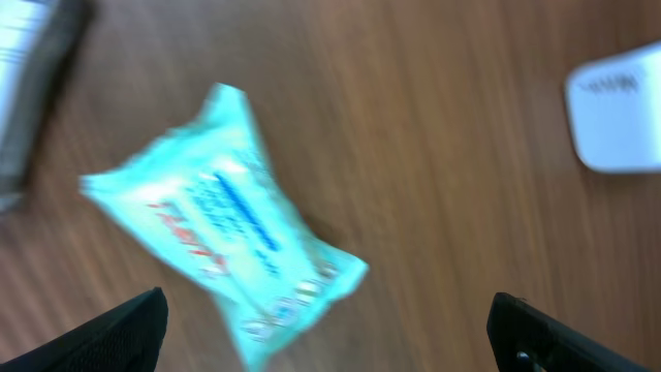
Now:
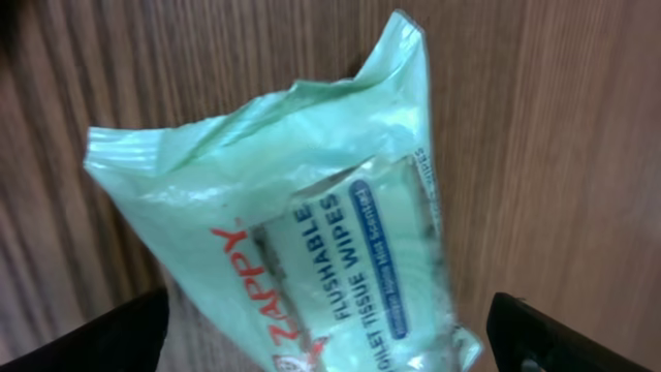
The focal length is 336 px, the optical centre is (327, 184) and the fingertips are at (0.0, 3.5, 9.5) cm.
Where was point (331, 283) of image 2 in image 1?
[216, 221]
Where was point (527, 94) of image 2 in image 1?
[342, 99]
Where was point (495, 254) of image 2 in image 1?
[368, 203]
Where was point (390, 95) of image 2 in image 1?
[226, 125]
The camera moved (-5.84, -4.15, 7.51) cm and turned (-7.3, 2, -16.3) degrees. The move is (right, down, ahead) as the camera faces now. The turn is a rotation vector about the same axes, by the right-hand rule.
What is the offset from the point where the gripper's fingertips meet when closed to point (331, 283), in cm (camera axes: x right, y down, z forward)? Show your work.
In image 1: (216, 221)
Lens distortion: small
Without the rotation = (216, 221) rotated by (7.3, -2, 16.3) degrees = (203, 144)
Parallax in y = 144 - 283 = -139 px
Pixels from centre = 144 - 184 = -40 px
Depth = (focal length * move down - pixels from centre * move ahead) / parallax = (336 * (-4.15) - (-40) * 7.51) / (-139) = (-1394.4 - (-300.4)) / (-139) = -1094 / (-139) = 7.9 cm
Right of the camera = (x - centre x) * depth / focal length = (331 - 327) * 7.9 / 336 = 0.1 cm
Down from the camera = (y - centre y) * depth / focal length = (283 - 184) * 7.9 / 336 = 2.3 cm
Offset = (right, down, depth) - fingertips = (0.1, 2.3, 7.9) - (0.0, 3.5, 9.5) = (0.1, -1.2, -1.6) cm
Between the fingers? maybe
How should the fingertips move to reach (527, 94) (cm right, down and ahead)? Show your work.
In image 1: (342, 99)
Lens distortion: small
Without the rotation = (342, 99) rotated by (7.3, -2, 16.3) degrees = (361, 59)
Parallax in x = 361 - 527 = -166 px
Pixels from centre = 361 - 327 = 34 px
Depth = (focal length * move right - pixels from centre * move ahead) / parallax = (336 * (-5.84) - 34 * 7.51) / (-166) = (-1962.24 - 255.34) / (-166) = -2217.58 / (-166) = 13.4 cm
Right of the camera = (x - centre x) * depth / focal length = (527 - 327) * 13.4 / 336 = 8.0 cm
Down from the camera = (y - centre y) * depth / focal length = (94 - 184) * 13.4 / 336 = -3.6 cm
Offset = (right, down, depth) - fingertips = (8.0, -3.6, 13.4) - (0.0, 3.5, 9.5) = (8.0, -7.1, 3.9) cm
Between the fingers? no
